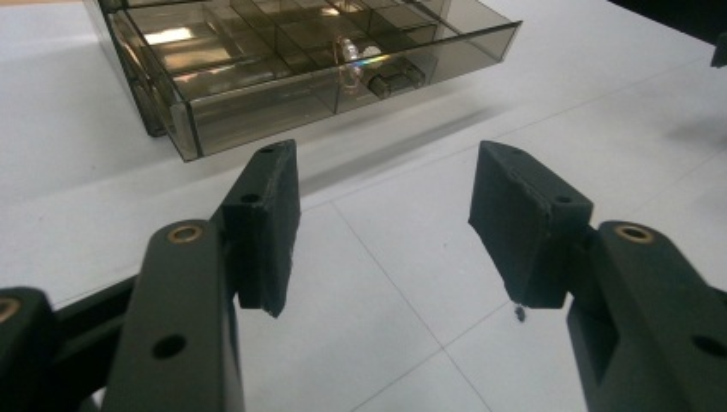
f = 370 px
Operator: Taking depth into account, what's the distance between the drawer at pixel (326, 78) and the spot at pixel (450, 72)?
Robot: I'd say 9.6 centimeters.
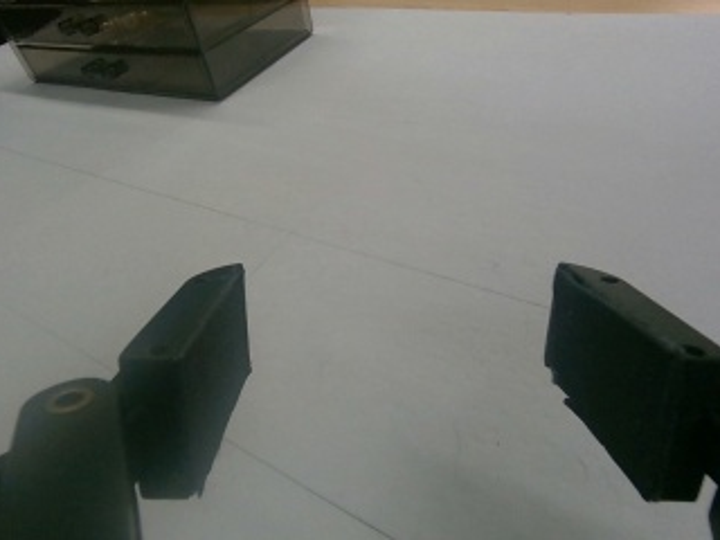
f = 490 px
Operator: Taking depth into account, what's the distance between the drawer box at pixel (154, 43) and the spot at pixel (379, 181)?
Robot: I'd say 21.1 centimeters.
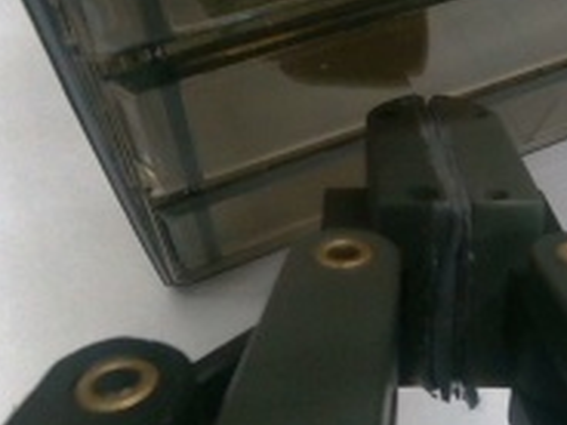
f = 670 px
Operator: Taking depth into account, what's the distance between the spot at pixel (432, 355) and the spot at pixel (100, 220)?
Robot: I'd say 7.8 centimeters.
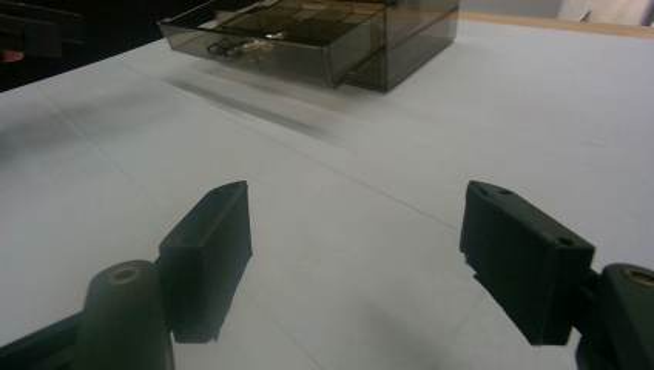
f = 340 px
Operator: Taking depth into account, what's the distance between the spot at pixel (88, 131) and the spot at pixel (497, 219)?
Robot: I'd say 34.7 centimeters.
